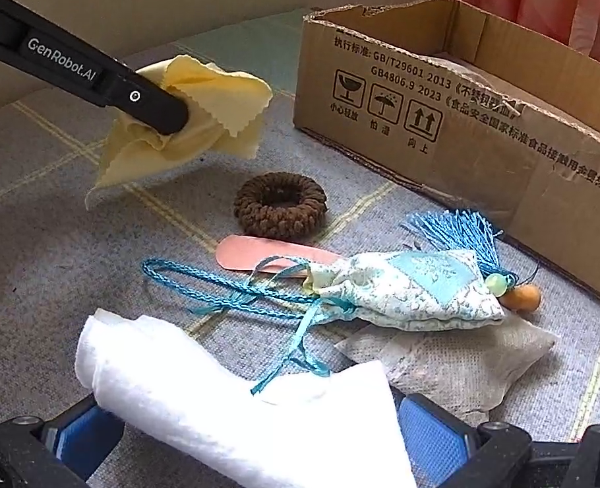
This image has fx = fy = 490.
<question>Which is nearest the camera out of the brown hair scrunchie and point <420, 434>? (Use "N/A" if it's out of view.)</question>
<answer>point <420, 434></answer>
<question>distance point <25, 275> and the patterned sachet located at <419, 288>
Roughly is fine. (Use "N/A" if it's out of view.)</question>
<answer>about 7 inches</answer>
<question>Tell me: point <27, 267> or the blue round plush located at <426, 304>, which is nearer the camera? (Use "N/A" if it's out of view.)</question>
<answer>N/A</answer>
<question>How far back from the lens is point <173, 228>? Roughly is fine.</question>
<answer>about 9 inches</answer>
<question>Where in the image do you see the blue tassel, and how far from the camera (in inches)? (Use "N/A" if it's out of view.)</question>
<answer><455, 232>, 10 inches</answer>
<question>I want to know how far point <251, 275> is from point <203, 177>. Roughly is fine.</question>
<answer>about 3 inches</answer>
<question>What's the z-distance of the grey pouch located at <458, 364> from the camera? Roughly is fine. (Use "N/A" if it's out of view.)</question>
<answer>about 7 inches</answer>
